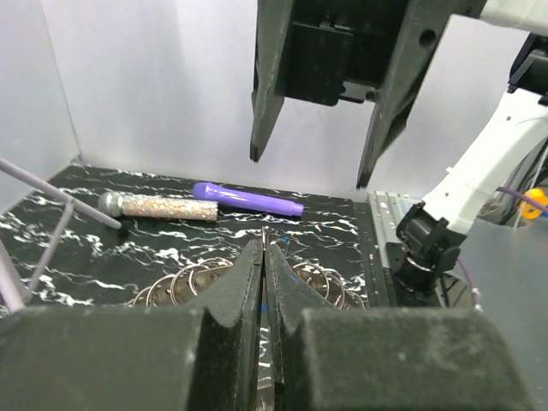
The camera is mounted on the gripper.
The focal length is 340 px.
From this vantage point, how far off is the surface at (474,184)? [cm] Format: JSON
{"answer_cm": 44.9}
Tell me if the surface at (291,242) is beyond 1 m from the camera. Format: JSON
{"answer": false}
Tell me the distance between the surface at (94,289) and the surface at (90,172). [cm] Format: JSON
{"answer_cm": 38.8}
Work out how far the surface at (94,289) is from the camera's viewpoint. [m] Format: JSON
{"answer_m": 0.518}
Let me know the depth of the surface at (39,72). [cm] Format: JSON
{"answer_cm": 69.6}
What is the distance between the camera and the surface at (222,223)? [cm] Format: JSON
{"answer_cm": 67.9}
